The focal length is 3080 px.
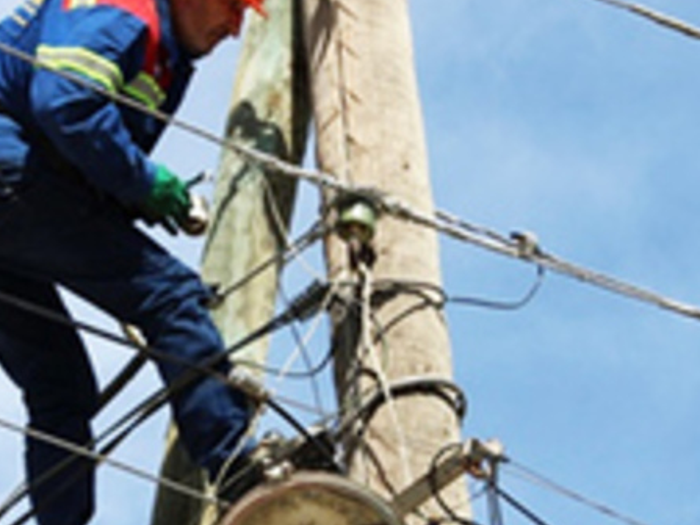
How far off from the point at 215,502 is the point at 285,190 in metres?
1.20

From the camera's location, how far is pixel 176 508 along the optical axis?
7.32 m

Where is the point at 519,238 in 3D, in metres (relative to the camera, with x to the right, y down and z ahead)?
(0.39, -0.05, 7.20)

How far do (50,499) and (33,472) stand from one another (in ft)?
0.26

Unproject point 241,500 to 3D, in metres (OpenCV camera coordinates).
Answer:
(-0.21, 0.47, 6.09)

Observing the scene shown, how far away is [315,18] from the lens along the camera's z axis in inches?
296

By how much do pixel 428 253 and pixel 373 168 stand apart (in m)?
0.25

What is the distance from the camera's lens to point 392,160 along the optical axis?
23.2ft

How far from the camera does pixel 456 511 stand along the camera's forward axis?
21.3 feet

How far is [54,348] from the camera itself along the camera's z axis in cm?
725

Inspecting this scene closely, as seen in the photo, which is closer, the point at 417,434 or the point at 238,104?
the point at 417,434

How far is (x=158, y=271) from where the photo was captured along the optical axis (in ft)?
22.9

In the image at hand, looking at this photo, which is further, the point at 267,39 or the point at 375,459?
the point at 267,39

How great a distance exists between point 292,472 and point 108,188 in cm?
89

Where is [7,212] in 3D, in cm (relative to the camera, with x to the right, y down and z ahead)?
(-78, -11, 698)

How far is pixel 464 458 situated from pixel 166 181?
1066mm

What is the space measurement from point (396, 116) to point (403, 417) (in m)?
0.89

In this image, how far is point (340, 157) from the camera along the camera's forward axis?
7.06 meters

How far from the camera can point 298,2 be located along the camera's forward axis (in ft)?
25.3

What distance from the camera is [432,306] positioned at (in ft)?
22.4
